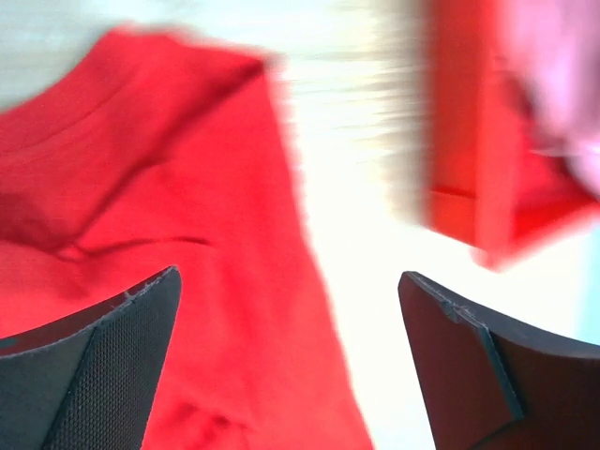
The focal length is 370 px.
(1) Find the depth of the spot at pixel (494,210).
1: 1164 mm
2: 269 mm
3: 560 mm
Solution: 2
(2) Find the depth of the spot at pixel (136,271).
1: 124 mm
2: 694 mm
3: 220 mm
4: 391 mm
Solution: 3
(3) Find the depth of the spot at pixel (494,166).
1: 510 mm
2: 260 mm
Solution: 2
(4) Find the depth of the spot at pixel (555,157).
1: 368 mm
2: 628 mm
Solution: 1
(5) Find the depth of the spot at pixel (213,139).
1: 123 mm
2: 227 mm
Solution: 2
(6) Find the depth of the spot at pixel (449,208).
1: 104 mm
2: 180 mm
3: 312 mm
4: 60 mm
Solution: 3
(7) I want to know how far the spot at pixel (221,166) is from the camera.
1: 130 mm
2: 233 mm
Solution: 2
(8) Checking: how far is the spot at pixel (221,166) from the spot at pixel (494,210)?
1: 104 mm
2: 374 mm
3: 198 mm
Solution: 3
